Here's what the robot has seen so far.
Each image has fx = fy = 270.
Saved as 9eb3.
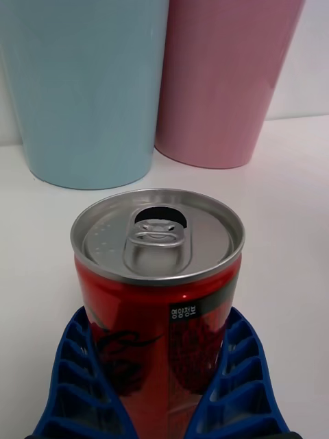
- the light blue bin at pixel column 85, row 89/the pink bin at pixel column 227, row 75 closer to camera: the light blue bin
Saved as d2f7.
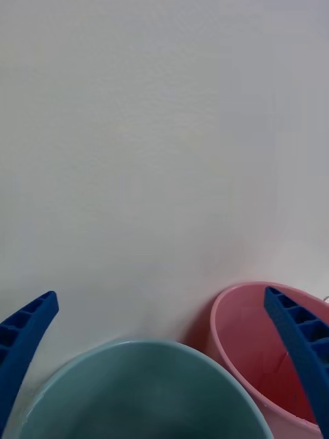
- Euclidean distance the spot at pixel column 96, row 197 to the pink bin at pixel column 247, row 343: 28.3 cm
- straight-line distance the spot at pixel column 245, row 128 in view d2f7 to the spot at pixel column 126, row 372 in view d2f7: 22.3 cm
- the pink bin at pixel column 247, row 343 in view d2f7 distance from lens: 33.7 cm
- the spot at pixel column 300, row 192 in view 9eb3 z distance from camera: 33.5 cm
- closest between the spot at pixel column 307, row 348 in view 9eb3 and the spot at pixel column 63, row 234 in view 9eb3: the spot at pixel column 307, row 348 in view 9eb3
